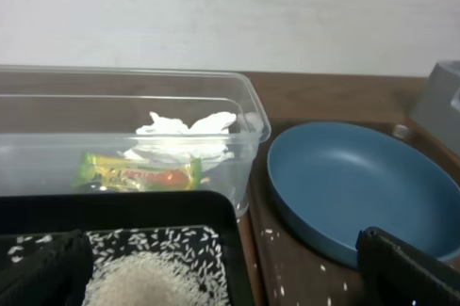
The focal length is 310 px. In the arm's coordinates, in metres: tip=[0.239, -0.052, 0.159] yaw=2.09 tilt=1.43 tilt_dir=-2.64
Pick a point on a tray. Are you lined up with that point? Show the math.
Tray: at (307, 279)
Spot straight below the gripper: below the picture
Gap right in the picture ~ 0.097 m
Gap up in the picture ~ 0.092 m
Picture right, in the arm's axes = (cos(yaw), sin(yaw)) = (cos(2.09), sin(2.09)) = (-0.496, 0.868)
Picture up, in the arm's axes = (-sin(yaw), cos(yaw)) = (-0.868, -0.496)
Move = gap right * picture right + gap up * picture up = 0.097 * (-0.496, 0.868) + 0.092 * (-0.868, -0.496) = (-0.128, 0.039) m
Target = tip + move = (0.239, -0.052) + (-0.128, 0.039) = (0.111, -0.013) m
Distance to move = sqrt((-0.128)**2 + 0.039**2) = 0.134 m
Lined up (within 0.02 m)? 0.134 >= 0.02, so no
